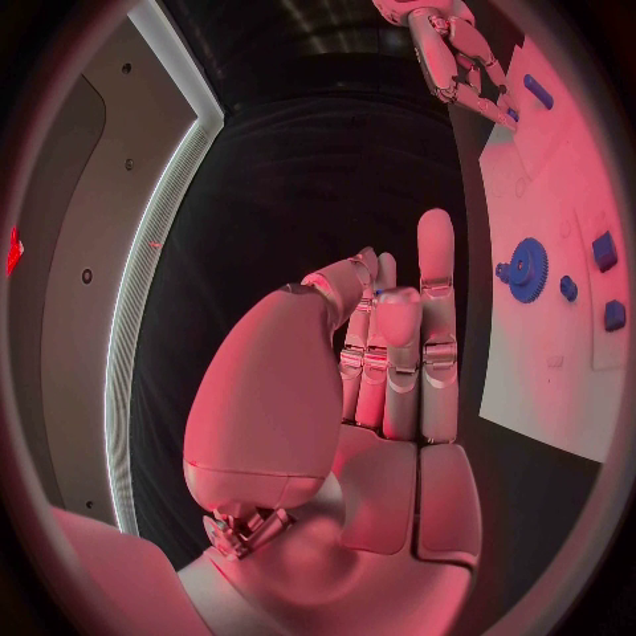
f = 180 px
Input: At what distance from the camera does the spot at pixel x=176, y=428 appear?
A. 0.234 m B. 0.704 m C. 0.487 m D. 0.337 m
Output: B.
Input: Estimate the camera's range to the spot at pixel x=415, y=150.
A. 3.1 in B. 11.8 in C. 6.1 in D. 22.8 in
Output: D.
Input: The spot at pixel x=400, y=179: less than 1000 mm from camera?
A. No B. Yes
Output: B.
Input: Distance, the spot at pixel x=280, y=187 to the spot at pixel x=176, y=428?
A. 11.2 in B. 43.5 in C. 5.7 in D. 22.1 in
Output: B.
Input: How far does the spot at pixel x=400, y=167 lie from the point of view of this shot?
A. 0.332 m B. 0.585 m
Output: B.
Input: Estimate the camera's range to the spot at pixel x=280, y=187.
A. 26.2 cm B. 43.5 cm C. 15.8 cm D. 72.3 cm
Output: D.
